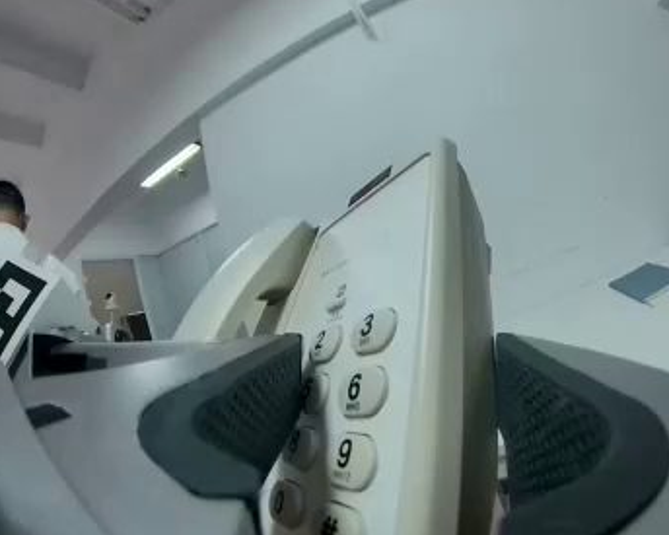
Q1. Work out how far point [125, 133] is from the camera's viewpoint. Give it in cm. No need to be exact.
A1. 174 cm.

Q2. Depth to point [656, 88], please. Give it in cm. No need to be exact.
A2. 53 cm.

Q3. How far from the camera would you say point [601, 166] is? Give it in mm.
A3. 696 mm.

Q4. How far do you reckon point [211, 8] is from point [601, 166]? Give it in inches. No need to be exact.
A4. 87 in.

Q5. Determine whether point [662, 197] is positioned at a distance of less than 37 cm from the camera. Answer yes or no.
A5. No.

